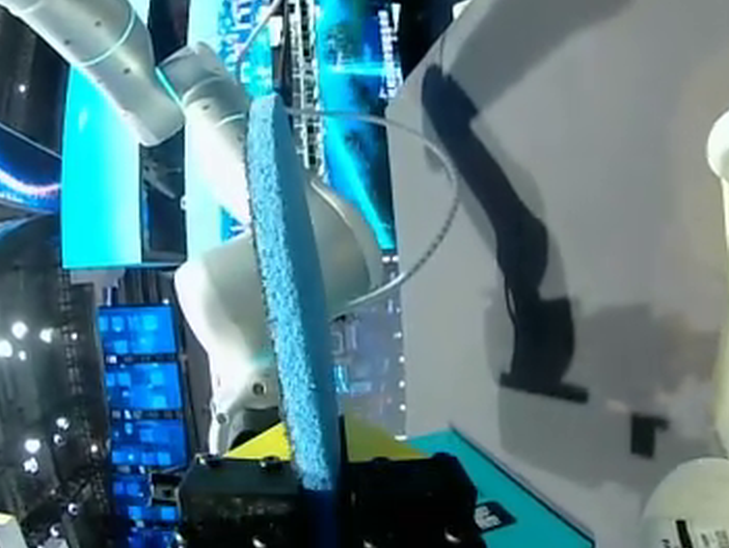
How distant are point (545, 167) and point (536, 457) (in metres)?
0.312

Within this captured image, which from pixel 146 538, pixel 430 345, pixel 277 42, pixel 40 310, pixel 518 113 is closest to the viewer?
pixel 518 113

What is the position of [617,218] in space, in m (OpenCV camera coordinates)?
(0.203, -0.042, 0.309)

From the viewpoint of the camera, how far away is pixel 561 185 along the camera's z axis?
377 mm

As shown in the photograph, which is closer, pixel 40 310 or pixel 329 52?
pixel 329 52

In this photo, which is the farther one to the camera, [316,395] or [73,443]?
[73,443]

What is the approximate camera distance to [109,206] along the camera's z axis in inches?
77.36

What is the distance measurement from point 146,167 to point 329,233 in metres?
2.142

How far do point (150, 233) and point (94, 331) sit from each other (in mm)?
4590

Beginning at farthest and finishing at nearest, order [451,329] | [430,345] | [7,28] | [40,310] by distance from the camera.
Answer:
[40,310] → [7,28] → [430,345] → [451,329]

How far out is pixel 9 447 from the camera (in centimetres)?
382.0

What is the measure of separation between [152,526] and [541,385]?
7508 millimetres

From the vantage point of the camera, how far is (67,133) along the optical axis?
1.873 m

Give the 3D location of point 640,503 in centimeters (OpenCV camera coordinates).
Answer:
(22.8, 19.0, 27.3)

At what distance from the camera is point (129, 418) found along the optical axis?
5.763 metres

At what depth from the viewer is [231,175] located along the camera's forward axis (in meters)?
0.437

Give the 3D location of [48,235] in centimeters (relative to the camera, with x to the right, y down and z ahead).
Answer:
(-453.6, -51.1, 514.0)

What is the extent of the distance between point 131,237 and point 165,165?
2.094 feet

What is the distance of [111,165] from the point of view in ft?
6.416

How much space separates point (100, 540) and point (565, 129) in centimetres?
798.9

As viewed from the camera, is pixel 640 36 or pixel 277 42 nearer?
pixel 640 36

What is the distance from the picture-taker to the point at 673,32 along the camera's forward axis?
0.691 feet

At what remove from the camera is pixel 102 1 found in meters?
0.339
